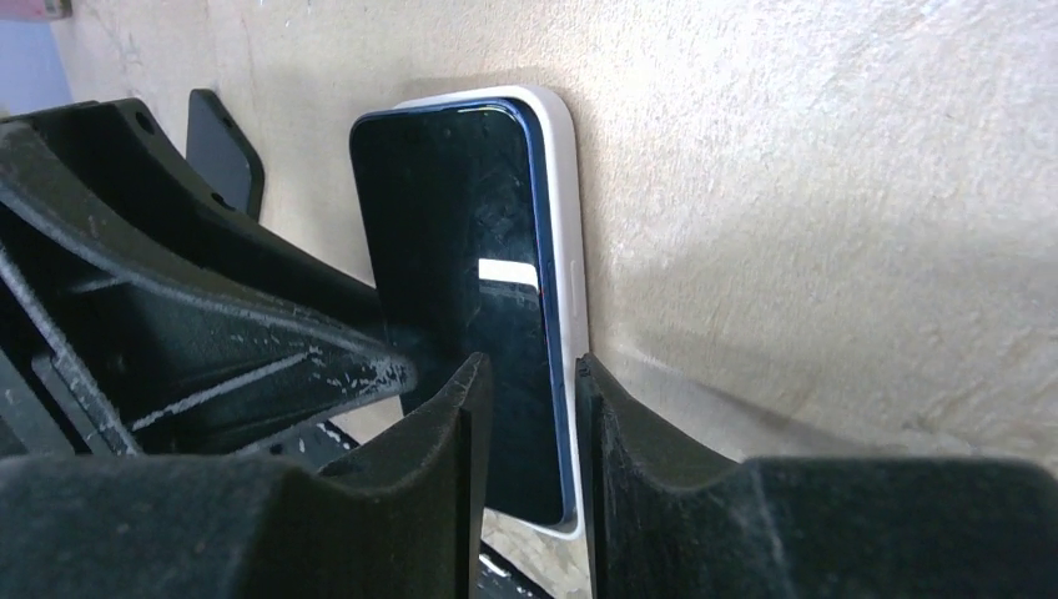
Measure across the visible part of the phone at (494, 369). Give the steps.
Actual size ≈ 14.1 cm
Opposite edges: (439, 105), (526, 521)
Size in the image = sqrt((526 - 439)^2 + (521 - 105)^2) = 425 px
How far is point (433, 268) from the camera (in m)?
0.179
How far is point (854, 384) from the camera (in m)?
0.122
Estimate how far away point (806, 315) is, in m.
0.124
